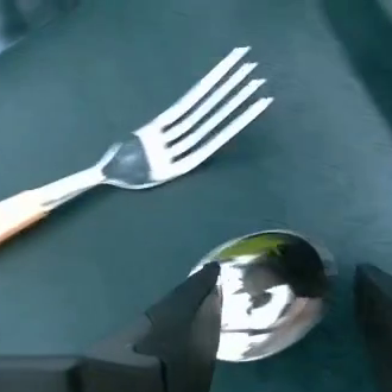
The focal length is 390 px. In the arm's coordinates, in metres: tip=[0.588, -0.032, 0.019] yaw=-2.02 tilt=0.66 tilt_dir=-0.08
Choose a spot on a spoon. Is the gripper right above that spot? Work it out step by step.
Spoon: pixel (259, 291)
Spot straight below the gripper: (292, 282)
Error right in the picture ≈ -0.010 m
Error up in the picture ≈ -0.003 m
Picture right, in the arm's axes = (cos(yaw), sin(yaw)) = (cos(-2.02), sin(-2.02)) = (-0.434, -0.901)
Picture up, in the arm's axes = (-sin(yaw), cos(yaw)) = (0.901, -0.434)
Move = error right × picture right + error up × picture up = -0.010 × (-0.434, -0.901) + (-0.003) × (0.901, -0.434) = (0.002, 0.010) m
Goal = tip + move = (0.588, -0.032) + (0.002, 0.010) = (0.590, -0.022) m
Length of the move = √(0.002² + 0.010²) = 0.010 m
Lined up (within 0.02 m)? 0.010 < 0.02, so yes
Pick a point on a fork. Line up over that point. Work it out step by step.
Fork: pixel (73, 186)
Spot straight below the gripper: (292, 282)
Error right in the picture ≈ -0.079 m
Error up in the picture ≈ 0.035 m
Picture right, in the arm's axes = (cos(yaw), sin(yaw)) = (cos(-2.02), sin(-2.02)) = (-0.434, -0.901)
Picture up, in the arm's axes = (-sin(yaw), cos(yaw)) = (0.901, -0.434)
Move = error right × picture right + error up × picture up = -0.079 × (-0.434, -0.901) + 0.035 × (0.901, -0.434) = (0.066, 0.056) m
Goal = tip + move = (0.588, -0.032) + (0.066, 0.056) = (0.654, 0.024) m
Length of the move = √(0.066² + 0.056²) = 0.087 m
Lined up before moving (within 0.02 m)? 0.087 ≥ 0.02, so no
